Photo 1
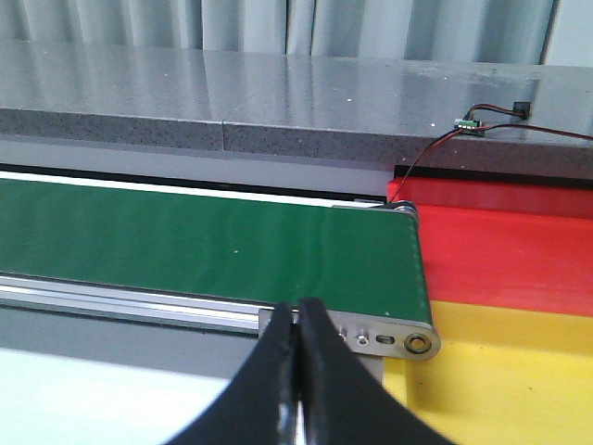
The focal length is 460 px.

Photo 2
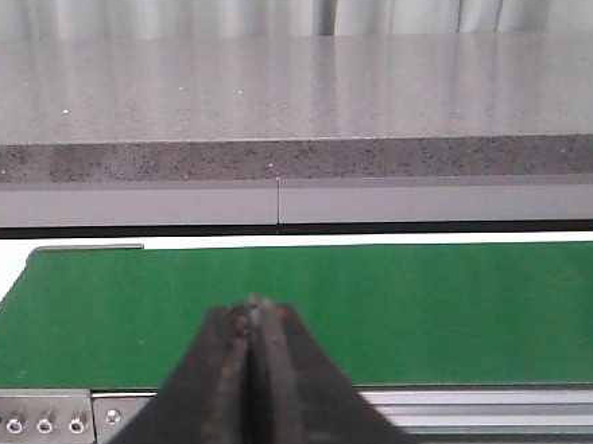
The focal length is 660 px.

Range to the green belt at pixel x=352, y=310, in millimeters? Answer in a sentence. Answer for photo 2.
The depth at the green belt at pixel x=352, y=310 is 377mm.

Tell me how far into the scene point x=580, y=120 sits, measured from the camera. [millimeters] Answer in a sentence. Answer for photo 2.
The camera sees point x=580, y=120 at a depth of 637mm.

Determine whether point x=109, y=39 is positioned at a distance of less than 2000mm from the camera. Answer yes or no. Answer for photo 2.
yes

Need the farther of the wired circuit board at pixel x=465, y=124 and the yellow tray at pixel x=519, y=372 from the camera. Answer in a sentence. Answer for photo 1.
Seen from the camera, of the wired circuit board at pixel x=465, y=124 and the yellow tray at pixel x=519, y=372 the further one is the wired circuit board.

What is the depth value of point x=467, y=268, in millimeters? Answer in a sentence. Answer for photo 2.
Point x=467, y=268 is at a depth of 423mm.

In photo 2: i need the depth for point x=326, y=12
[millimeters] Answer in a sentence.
From where the picture was taken, point x=326, y=12 is about 1162mm away.

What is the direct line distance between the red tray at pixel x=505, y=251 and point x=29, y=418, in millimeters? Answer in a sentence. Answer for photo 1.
Taking depth into account, the red tray at pixel x=505, y=251 and point x=29, y=418 are 445mm apart.

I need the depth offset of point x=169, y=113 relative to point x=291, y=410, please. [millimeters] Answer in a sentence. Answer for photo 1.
From the viewpoint, point x=169, y=113 is farther than point x=291, y=410 by approximately 541mm.

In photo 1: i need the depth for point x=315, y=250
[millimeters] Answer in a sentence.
The camera sees point x=315, y=250 at a depth of 359mm.

